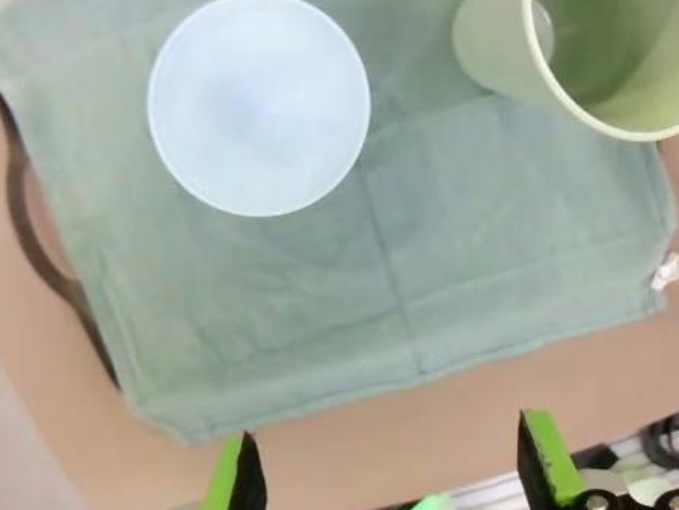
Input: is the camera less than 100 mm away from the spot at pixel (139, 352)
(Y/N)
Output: N
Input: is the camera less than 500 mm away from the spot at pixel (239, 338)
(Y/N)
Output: Y
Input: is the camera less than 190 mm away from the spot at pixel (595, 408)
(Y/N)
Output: N
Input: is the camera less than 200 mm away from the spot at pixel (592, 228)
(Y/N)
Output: N
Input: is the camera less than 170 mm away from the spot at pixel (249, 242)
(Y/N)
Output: N
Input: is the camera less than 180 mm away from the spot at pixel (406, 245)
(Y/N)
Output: N
